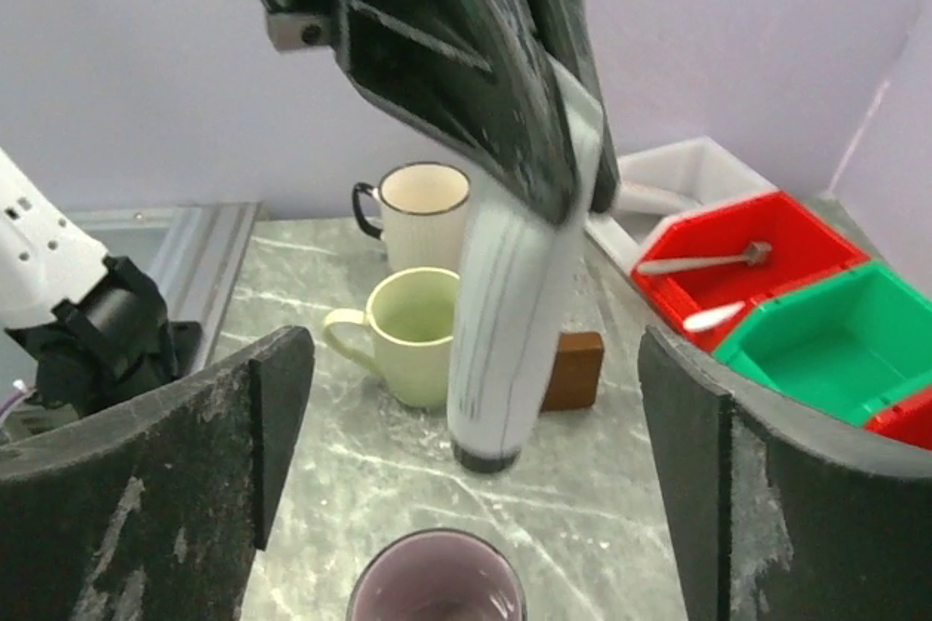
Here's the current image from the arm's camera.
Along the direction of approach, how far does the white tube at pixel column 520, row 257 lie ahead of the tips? 0.8 in
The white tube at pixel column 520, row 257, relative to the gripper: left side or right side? right
